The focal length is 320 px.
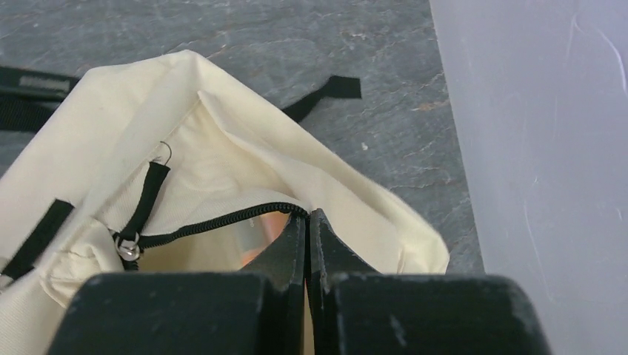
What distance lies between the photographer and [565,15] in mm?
337

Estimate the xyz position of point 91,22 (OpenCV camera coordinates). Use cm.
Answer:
(-20.9, -14.8, 30.1)

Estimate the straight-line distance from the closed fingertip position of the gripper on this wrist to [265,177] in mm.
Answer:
94

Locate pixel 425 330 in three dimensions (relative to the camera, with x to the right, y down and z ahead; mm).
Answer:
(11, 15, 31)

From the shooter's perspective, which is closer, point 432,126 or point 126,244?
point 126,244

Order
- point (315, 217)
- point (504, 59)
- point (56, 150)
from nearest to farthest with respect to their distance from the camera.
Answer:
point (315, 217)
point (56, 150)
point (504, 59)

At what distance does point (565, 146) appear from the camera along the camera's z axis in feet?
1.128

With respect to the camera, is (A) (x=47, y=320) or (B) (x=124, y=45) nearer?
(A) (x=47, y=320)

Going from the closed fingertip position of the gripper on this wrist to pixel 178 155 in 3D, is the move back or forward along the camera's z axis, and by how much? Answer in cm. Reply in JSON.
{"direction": "forward", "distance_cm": 9.0}

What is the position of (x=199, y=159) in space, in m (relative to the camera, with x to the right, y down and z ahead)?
(-0.085, -0.015, 0.241)

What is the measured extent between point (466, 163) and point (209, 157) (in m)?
0.344

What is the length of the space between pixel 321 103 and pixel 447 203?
204 millimetres

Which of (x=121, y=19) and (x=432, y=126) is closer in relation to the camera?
(x=121, y=19)

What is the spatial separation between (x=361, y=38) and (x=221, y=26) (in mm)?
174

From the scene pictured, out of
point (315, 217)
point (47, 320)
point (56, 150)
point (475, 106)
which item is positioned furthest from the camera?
point (475, 106)

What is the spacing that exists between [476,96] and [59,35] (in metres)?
0.481

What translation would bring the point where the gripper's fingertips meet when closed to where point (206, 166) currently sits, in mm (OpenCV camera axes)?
(-78, -26, 90)

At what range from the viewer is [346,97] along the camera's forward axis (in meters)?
0.384

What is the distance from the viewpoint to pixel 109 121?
25.0 centimetres

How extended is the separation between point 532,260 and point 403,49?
1.025ft

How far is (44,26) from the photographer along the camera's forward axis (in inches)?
11.26

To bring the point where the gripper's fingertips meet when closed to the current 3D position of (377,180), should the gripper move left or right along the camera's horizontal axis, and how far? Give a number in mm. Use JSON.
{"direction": "right", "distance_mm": 78}

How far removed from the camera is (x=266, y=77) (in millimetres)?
352

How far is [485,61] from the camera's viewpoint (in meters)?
0.428

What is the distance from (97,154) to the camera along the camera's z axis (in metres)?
0.245

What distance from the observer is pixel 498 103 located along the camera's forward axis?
41.3 centimetres

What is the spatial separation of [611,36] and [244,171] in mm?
367
